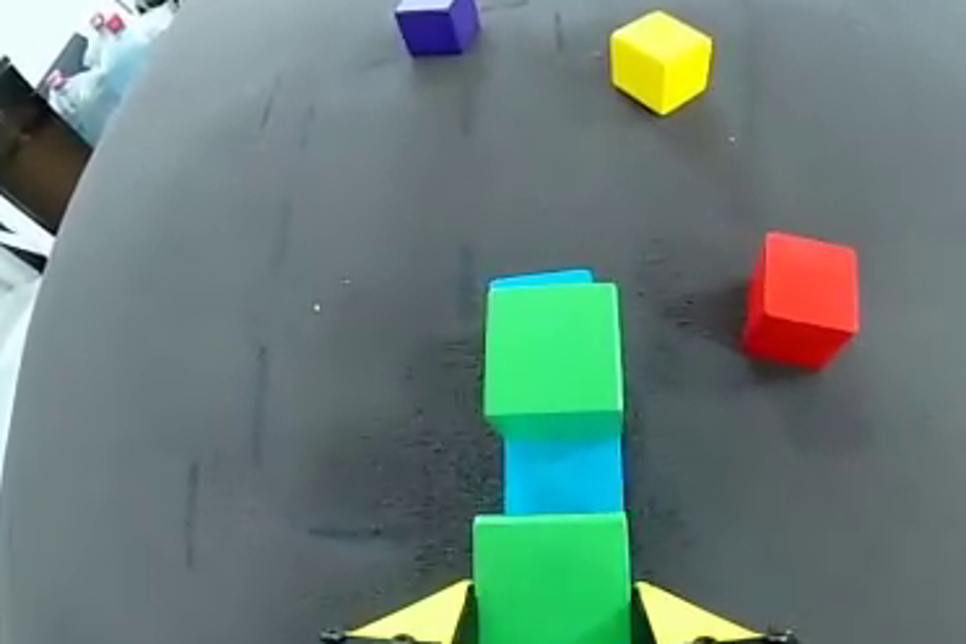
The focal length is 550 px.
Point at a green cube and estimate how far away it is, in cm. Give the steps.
Location: (551, 588)
Edges: (473, 588), (629, 588)
Size in the image = 629 - 473 = 156 px
Actual size ≈ 3.0 cm
Depth = focal length * actual size / size in the image = 550 * 3.0 / 156 = 10.6 cm
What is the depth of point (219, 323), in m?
0.202
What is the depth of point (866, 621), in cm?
14.2
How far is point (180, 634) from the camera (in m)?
0.160
